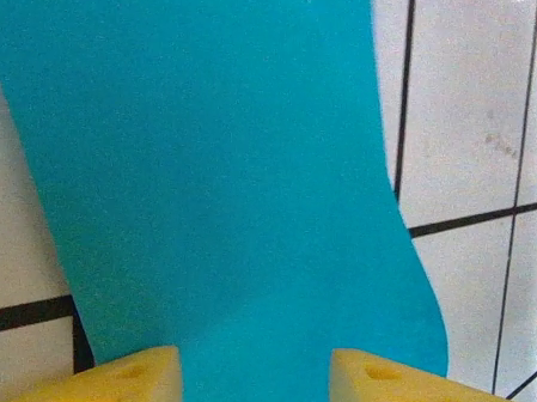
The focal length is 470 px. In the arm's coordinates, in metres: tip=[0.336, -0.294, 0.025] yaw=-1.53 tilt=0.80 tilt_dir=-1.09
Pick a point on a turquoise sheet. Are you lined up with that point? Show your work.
Turquoise sheet: pixel (183, 52)
Going straight down, the gripper lands at: (212, 347)
Offset right in the image ≈ -0.007 m
Offset up in the image ≈ 0.061 m
Image right, in the arm's axes = (cos(yaw), sin(yaw)) = (cos(-1.53), sin(-1.53)) = (0.041, -0.999)
Image up, in the arm's axes = (-sin(yaw), cos(yaw)) = (0.999, 0.041)
Move = offset right × image right + offset up × image up = -0.007 × (0.041, -0.999) + 0.061 × (0.999, 0.041) = (0.061, 0.009) m
New position = tip + move = (0.336, -0.294) + (0.061, 0.009) = (0.397, -0.285) m
Distance to move = √(0.061² + 0.009²) = 0.062 m
Lined up (within 0.02 m)? 0.062 ≥ 0.02, so no
